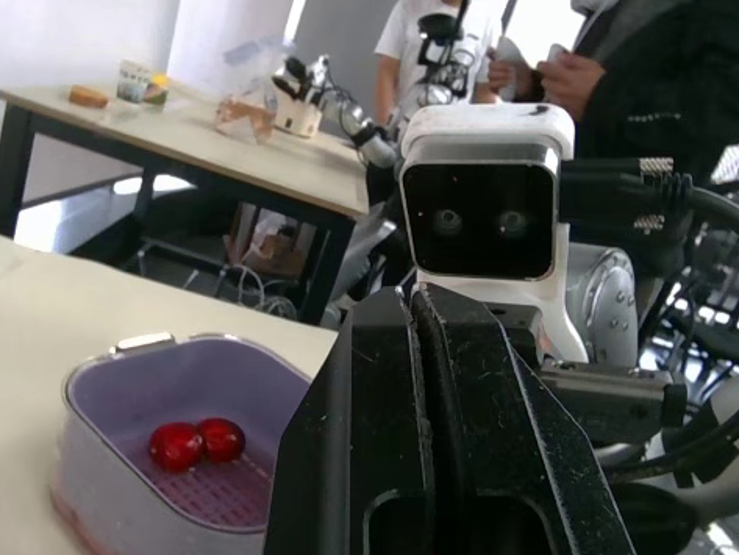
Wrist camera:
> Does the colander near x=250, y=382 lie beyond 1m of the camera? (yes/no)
No
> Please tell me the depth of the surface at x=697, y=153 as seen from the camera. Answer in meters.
0.908m
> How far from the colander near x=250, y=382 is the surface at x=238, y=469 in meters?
0.058m
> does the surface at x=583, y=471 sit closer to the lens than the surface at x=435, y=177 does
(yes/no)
Yes
